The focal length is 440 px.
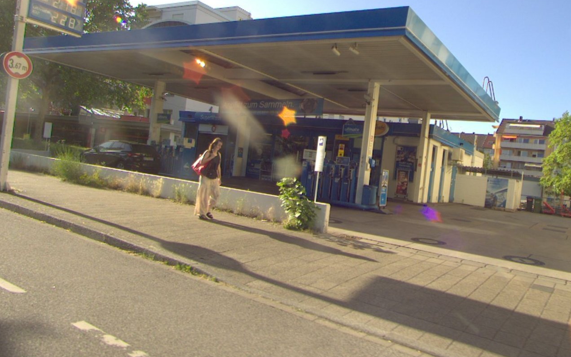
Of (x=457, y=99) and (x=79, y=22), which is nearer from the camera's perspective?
(x=79, y=22)

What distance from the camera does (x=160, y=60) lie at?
57.6 ft

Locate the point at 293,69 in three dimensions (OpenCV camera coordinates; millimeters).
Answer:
(336, -3821, 16255)

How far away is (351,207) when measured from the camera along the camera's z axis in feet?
51.4

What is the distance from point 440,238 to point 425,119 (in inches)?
460

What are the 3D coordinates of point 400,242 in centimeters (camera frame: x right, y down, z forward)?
(249, 132, 935)

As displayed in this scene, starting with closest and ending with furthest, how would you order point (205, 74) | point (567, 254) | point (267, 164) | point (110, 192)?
point (567, 254) < point (110, 192) < point (205, 74) < point (267, 164)

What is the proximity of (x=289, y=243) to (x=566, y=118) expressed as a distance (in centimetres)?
4527

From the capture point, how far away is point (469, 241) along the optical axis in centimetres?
1039

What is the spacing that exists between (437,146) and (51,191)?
17.3 meters

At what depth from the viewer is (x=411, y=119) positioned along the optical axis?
81.8 ft

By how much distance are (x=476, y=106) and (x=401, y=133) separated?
5.11 meters

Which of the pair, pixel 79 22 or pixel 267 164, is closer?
pixel 79 22

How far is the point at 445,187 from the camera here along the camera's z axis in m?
24.6

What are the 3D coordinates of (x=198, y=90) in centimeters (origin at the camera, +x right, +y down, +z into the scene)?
(-466, -462, 2476)

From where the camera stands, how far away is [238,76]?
19.8 metres

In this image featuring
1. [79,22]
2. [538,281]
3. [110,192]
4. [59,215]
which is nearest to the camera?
[538,281]

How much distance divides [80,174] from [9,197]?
176 inches

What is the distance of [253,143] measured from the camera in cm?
2879

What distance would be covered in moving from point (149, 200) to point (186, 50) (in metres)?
5.52

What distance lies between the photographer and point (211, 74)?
1978 cm

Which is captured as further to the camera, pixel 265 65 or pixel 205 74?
pixel 205 74

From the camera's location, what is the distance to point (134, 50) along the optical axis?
1639cm
